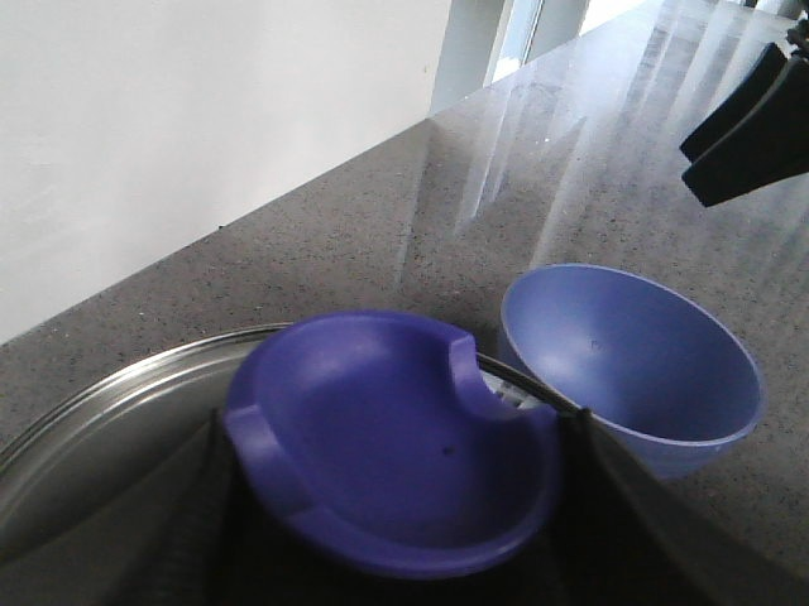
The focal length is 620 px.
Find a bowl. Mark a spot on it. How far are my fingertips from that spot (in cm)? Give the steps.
Where the fingertips would meet: pixel (403, 454), depth ≈ 11.6 cm
Bowl: pixel (377, 445), depth ≈ 11.8 cm
Forward = object depth - fingertip depth = 11.8 - 11.6 = 0.2 cm
Right of the fingertips ≈ -0.5 cm
Down from the fingertips ≈ -0.1 cm
Distance = √(forward² + right² + down²) = √(0.2² + (-0.5)² + (-0.1)²) = 0.5 cm
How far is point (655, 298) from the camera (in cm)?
40.3
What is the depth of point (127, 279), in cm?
41.0
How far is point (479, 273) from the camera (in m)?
0.50
